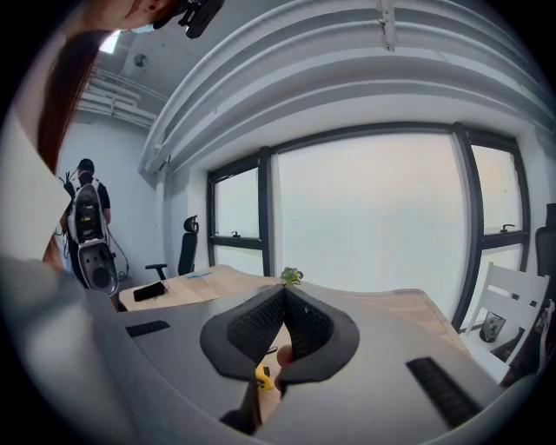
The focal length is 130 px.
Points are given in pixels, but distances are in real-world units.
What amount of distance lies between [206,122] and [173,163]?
111.5cm

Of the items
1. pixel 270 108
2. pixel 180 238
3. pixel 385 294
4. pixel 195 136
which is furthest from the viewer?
pixel 180 238

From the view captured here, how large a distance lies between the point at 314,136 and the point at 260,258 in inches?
45.67

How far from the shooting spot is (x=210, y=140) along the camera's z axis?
44.58 inches

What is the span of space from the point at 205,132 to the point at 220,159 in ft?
1.058

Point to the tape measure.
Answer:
(262,375)

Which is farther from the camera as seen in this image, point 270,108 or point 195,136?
point 195,136

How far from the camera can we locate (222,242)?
56.36 inches

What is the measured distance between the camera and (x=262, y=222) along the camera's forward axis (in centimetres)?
111.2

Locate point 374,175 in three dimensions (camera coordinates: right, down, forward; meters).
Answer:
(0.638, -0.332, 0.793)

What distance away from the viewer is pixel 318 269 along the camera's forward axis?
1001mm

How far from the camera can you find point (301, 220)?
1.058 metres

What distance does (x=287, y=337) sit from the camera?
31.9 centimetres

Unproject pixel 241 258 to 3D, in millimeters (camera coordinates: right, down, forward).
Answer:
(-459, 387, 1320)

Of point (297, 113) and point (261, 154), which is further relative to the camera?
point (261, 154)

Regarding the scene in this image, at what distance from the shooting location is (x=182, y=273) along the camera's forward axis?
1049mm

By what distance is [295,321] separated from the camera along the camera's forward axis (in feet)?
0.275

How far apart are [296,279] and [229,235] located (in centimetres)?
115.2
